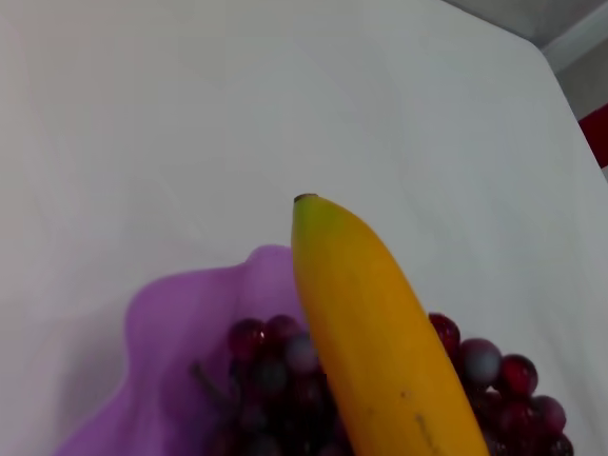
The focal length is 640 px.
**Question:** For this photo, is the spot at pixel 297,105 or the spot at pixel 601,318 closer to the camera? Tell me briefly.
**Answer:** Closer: the spot at pixel 297,105

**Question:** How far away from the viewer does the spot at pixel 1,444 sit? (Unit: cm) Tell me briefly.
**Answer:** Maybe 22.0 centimeters.

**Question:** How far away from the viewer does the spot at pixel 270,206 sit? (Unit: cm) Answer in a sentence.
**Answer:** That's 35.9 centimeters.

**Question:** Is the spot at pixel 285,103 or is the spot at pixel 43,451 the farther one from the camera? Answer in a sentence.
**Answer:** The spot at pixel 285,103 is the more distant one.

